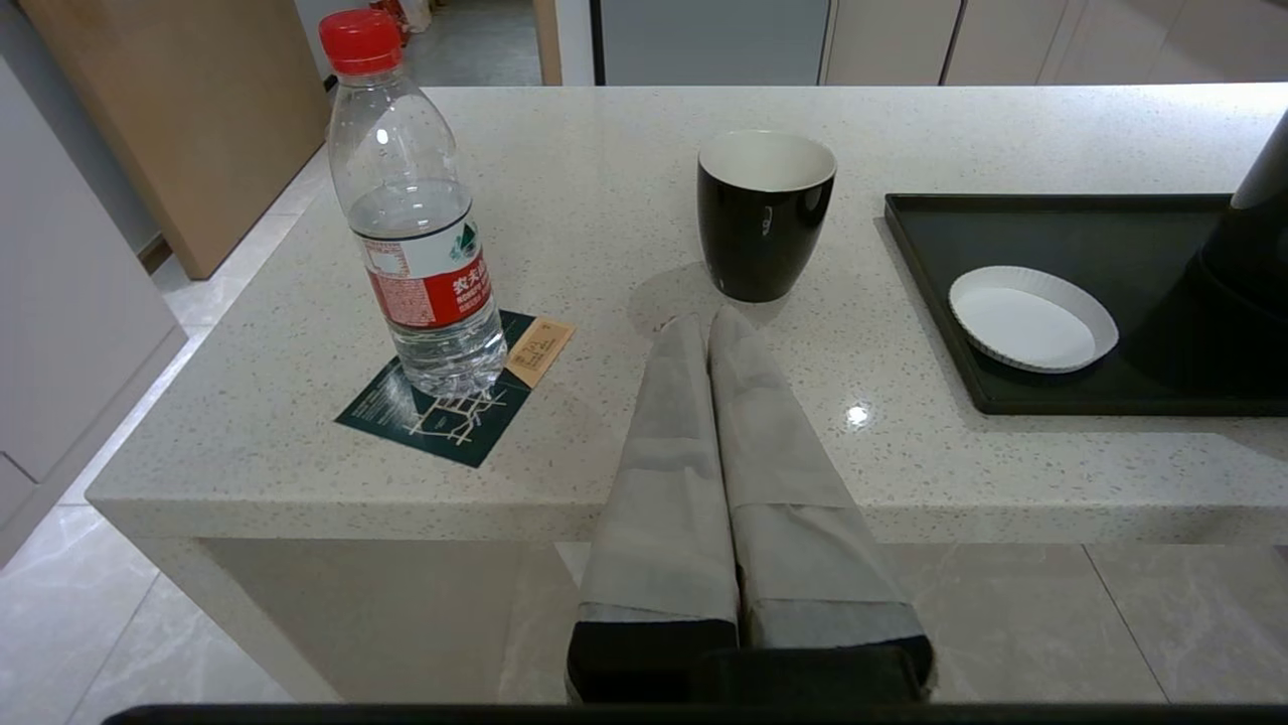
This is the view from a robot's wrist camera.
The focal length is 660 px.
Advising a photographer using on-camera flash on two matching objects: which risks being overexposed, the mug or the bottle near <390, 144>?
=> the bottle
If this photo were rotated 90 degrees clockwise, would the bottle near <390, 144> end up below or above the mug?
=> above
Starting at the camera, which would the arm touch after the longer straight move, the mug or the bottle near <390, 144>?
=> the mug
If the bottle near <390, 144> were turned to face away from the mug, which way would it face in the image, left or right?
=> left
